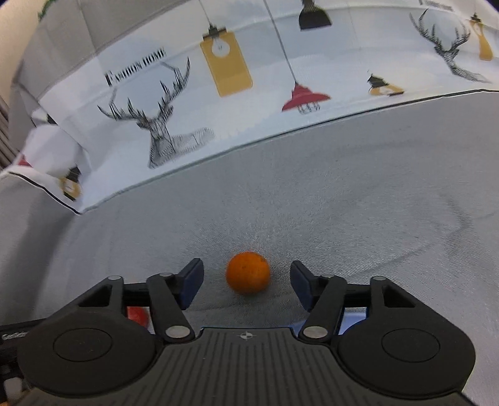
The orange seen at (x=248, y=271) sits 0.185 meters from the camera.
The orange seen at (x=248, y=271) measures 0.037 meters across.
